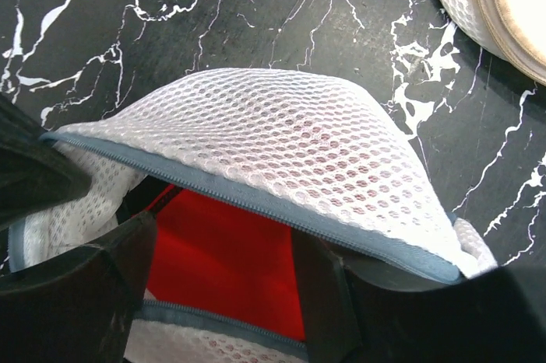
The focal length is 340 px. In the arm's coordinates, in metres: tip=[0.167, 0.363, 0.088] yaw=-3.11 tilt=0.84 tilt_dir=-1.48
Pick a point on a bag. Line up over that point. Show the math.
Bag: pixel (280, 149)
Where the gripper would land: (232, 202)
Offset right in the image ≈ 0.023 m
Offset up in the image ≈ 0.029 m
Image right, in the arm's axes = (cos(yaw), sin(yaw)) = (cos(-3.11), sin(-3.11)) = (-1.000, -0.032)
Image up, in the arm's axes = (-sin(yaw), cos(yaw)) = (0.032, -1.000)
Move = offset right × image right + offset up × image up = 0.023 × (-1.000, -0.032) + 0.029 × (0.032, -1.000) = (-0.022, -0.030) m
New position = tip + move = (0.167, 0.363) + (-0.022, -0.030) = (0.145, 0.333) m
Length of the move = √((-0.022)² + (-0.030)²) = 0.037 m
Lined up already (within 0.02 m)? 0.037 ≥ 0.02, so no
